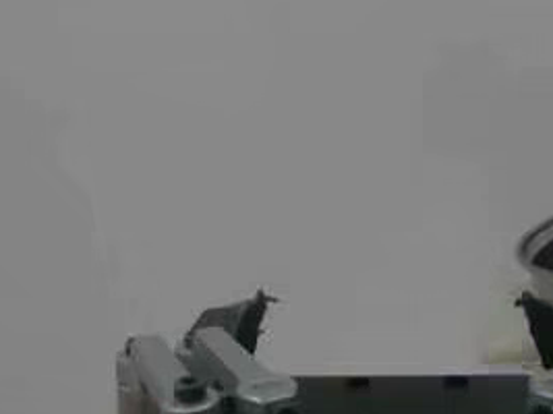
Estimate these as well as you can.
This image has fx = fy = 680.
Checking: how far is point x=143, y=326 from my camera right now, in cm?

66.3 centimeters

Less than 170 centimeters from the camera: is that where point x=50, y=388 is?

yes

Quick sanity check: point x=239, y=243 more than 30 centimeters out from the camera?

yes

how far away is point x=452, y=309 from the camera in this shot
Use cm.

63.7 centimeters

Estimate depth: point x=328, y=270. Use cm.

64.2 centimeters

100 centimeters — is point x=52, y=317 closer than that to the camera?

yes

